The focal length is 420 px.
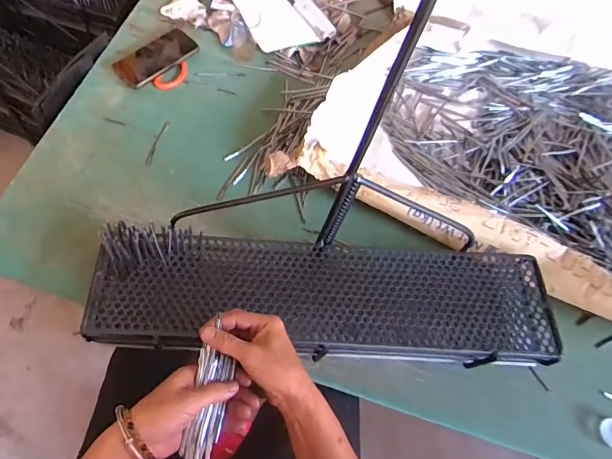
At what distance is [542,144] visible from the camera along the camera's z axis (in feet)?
2.731

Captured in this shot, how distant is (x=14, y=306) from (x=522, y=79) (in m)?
1.425

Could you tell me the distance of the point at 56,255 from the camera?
592 millimetres

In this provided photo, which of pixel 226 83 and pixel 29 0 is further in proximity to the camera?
pixel 29 0

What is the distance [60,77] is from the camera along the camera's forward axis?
73.5 centimetres

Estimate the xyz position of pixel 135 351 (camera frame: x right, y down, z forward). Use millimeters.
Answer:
(-273, 195, 634)

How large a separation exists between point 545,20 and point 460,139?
1.440 feet

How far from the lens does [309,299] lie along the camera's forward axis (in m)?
0.548

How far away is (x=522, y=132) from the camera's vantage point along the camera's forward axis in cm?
83.8

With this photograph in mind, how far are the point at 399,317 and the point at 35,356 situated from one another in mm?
1085

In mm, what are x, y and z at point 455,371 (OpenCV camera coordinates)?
(210, 204, 623)

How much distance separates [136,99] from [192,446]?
620mm

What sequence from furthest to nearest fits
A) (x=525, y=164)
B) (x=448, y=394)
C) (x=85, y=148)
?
(x=525, y=164) → (x=85, y=148) → (x=448, y=394)

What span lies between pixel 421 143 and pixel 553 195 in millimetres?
234

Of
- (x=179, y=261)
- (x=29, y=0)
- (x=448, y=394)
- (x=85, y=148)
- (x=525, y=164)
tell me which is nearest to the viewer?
(x=179, y=261)

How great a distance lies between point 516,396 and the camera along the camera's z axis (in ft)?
2.054

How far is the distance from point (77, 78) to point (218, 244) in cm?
47.3

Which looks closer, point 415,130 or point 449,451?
point 415,130

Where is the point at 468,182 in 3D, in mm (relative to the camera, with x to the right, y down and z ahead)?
(287, -84, 795)

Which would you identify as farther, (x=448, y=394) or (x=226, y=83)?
(x=226, y=83)

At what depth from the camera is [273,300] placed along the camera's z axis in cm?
54.2

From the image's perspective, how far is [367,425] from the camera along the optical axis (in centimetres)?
122.7

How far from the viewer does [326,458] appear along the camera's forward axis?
0.419m
